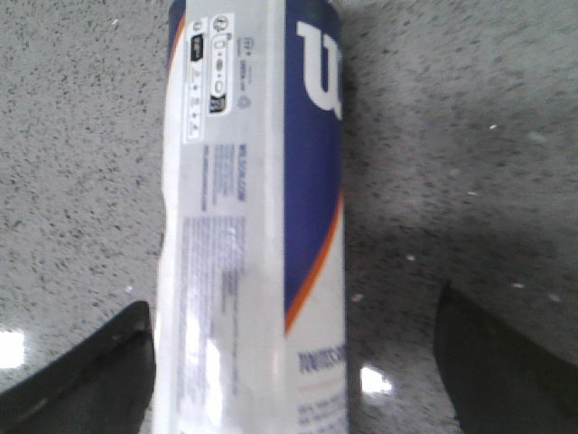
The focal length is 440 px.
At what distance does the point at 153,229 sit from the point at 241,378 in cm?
12.0

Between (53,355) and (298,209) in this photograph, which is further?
(53,355)

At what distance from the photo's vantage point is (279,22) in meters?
0.16

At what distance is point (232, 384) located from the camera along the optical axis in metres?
0.14

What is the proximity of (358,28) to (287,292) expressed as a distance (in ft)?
0.49

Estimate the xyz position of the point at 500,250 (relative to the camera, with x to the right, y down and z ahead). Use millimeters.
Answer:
(95, 19, 197)

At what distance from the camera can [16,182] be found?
262 mm

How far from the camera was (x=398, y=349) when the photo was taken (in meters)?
0.20

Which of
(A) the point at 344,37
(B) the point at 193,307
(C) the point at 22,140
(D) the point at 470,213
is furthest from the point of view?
(C) the point at 22,140

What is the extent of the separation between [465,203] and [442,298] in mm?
107

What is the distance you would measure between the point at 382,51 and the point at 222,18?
0.10 m

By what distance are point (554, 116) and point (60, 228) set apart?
0.839 ft

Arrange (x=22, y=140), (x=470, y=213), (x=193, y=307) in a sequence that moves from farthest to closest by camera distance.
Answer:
(x=22, y=140) → (x=470, y=213) → (x=193, y=307)

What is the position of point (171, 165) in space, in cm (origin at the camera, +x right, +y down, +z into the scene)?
(-4.0, -1.5, 15.7)

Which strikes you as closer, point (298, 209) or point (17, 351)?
point (298, 209)

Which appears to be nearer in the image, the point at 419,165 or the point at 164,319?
the point at 164,319

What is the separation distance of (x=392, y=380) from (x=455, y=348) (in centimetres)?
10.8

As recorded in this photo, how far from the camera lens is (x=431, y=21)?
0.720ft

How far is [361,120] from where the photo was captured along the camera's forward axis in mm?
220

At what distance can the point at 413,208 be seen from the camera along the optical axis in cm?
20.8

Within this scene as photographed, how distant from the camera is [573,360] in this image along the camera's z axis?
0.18 m

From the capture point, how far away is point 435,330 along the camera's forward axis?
12.1 cm

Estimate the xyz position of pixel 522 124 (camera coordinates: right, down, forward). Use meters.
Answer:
(0.107, -0.037, 0.203)
